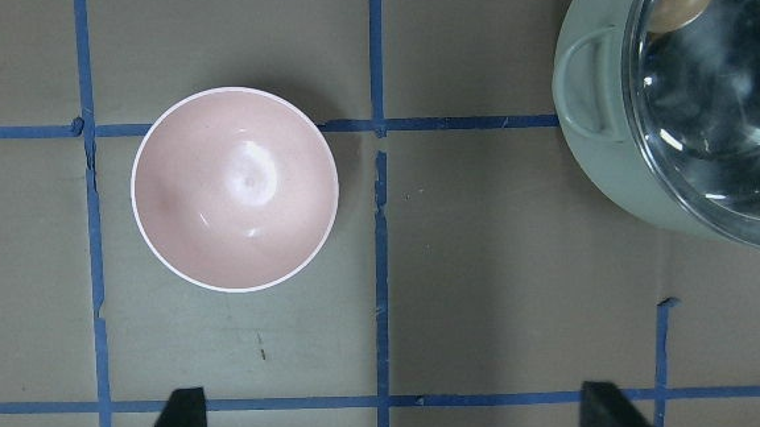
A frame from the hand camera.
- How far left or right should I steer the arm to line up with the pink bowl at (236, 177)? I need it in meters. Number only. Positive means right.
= -0.101
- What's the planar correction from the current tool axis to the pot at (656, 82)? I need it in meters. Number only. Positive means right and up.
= [0.225, 0.099]
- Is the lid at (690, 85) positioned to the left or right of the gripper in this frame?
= right
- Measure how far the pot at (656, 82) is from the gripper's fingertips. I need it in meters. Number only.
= 0.403
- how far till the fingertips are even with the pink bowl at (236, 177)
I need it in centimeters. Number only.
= 34.4
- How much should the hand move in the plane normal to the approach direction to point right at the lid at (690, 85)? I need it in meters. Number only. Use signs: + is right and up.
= [0.250, 0.097]
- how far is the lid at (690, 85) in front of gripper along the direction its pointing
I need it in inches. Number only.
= 12.6
